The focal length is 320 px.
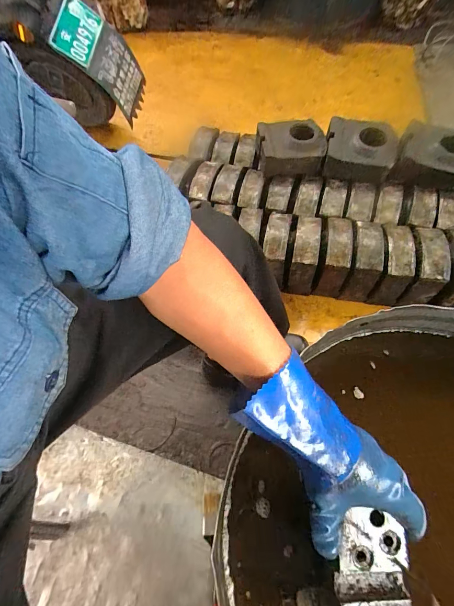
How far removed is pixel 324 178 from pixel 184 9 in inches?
65.21

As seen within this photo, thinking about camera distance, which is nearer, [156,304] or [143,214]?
[143,214]

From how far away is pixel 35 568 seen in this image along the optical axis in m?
0.66

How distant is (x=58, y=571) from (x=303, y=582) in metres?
0.56

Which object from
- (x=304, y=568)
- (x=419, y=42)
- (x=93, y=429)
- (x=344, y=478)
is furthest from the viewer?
(x=419, y=42)

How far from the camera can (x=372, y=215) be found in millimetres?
869

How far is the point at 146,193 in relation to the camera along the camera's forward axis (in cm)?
24.2

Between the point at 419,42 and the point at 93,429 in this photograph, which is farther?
the point at 419,42

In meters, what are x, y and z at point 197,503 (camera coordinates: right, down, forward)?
(-0.063, 0.429, 0.677)

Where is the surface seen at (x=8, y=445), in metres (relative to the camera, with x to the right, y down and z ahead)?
(-0.153, 0.100, 0.221)

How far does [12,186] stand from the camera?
173mm

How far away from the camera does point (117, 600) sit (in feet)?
2.04

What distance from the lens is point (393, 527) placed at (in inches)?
12.94

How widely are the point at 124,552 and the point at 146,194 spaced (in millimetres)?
754

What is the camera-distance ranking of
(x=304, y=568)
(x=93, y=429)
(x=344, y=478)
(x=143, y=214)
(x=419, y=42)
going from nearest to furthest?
(x=143, y=214) < (x=344, y=478) < (x=304, y=568) < (x=93, y=429) < (x=419, y=42)

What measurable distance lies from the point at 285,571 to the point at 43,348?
39.9 centimetres

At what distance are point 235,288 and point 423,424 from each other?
611 millimetres

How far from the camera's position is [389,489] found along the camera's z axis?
305 mm

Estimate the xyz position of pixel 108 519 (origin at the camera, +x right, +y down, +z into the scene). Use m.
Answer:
(-0.258, 0.471, 0.690)

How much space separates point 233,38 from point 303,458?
6.190ft

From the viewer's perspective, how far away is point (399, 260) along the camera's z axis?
779 millimetres

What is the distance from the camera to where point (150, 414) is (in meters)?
0.79

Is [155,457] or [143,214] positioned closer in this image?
[143,214]
